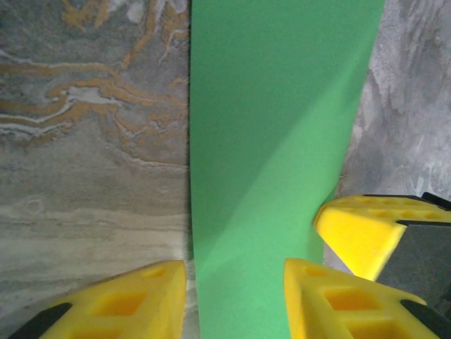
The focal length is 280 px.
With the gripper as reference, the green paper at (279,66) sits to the right.
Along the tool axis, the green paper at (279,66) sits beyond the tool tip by 38 mm.
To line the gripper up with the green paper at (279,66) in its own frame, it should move 17 mm right and 62 mm up.
